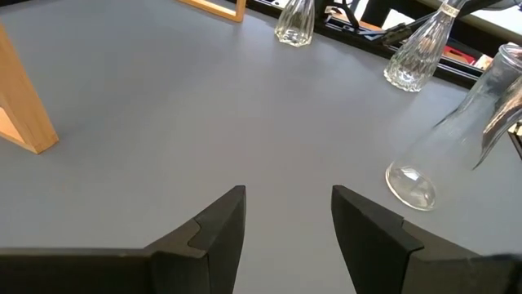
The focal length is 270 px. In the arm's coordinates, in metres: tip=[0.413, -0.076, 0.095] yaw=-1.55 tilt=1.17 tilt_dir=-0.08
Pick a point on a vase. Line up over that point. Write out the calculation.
Vase: at (450, 150)
Where the gripper would land: (244, 282)
Gap right in the image ≈ 0.155 m
Gap up in the image ≈ 0.090 m
Image right, in the arm's axes = (cos(yaw), sin(yaw)) = (cos(-1.55), sin(-1.55)) = (0.021, -1.000)
Image up, in the arm's axes = (-sin(yaw), cos(yaw)) = (1.000, 0.021)
Move = gap right × image right + gap up × image up = 0.155 × (0.021, -1.000) + 0.090 × (1.000, 0.021) = (0.093, -0.153) m
Target = tip + move = (0.413, -0.076) + (0.093, -0.153) = (0.506, -0.229) m
Distance to move = √(0.093² + (-0.153)²) = 0.179 m
Lined up to begin with (within 0.02 m)? 0.179 ≥ 0.02, so no
